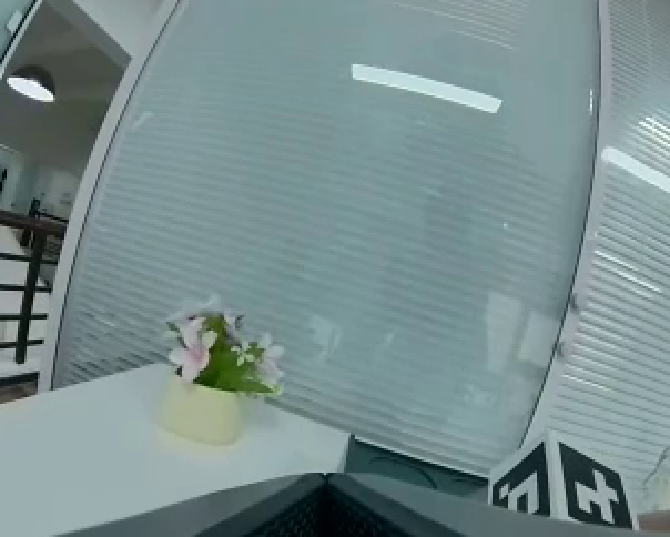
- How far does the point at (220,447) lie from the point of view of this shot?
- ~41.4 cm
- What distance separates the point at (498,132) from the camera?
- ~65.7 cm
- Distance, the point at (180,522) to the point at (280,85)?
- ~82.5 cm
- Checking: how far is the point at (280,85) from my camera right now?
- ~72.8 cm
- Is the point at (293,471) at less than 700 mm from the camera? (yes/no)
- Yes
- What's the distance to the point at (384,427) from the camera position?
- ~61.4 cm
